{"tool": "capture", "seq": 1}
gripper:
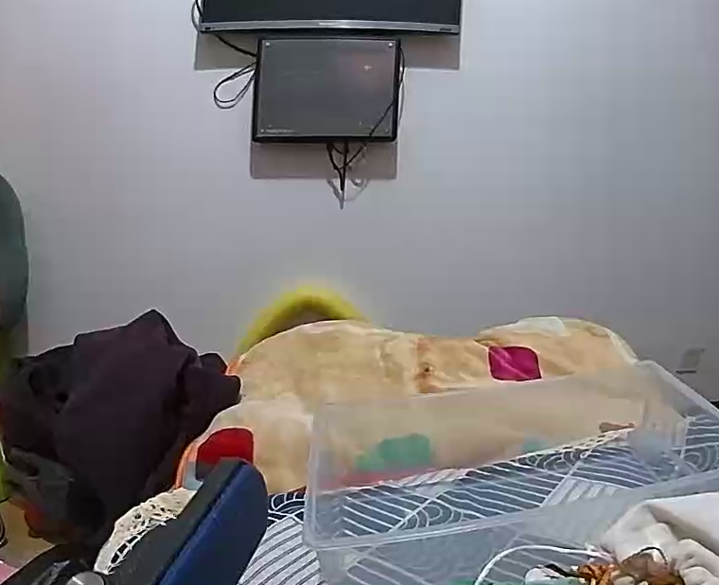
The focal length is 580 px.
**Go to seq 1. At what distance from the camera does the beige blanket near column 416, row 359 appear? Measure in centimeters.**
89.3 cm.

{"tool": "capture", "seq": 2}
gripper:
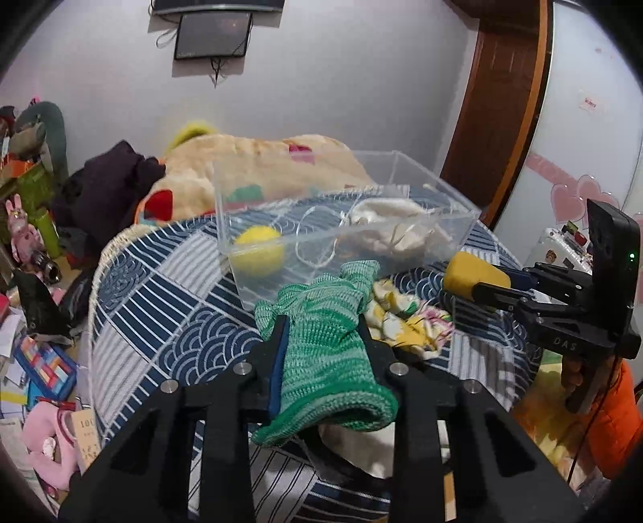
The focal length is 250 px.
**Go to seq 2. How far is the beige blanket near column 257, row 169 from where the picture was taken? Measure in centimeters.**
27.1 cm.

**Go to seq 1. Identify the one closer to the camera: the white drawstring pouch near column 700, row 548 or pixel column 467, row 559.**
The white drawstring pouch near column 700, row 548.

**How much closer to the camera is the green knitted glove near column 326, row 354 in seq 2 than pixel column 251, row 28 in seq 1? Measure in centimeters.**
138.4 cm.

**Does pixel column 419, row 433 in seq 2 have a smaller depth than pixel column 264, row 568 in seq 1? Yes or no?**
Yes.

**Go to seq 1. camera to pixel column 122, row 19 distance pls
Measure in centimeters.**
150.3 cm.

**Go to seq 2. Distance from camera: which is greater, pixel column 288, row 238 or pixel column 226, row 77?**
Pixel column 226, row 77.

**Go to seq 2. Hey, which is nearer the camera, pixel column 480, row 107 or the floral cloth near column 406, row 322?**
The floral cloth near column 406, row 322.

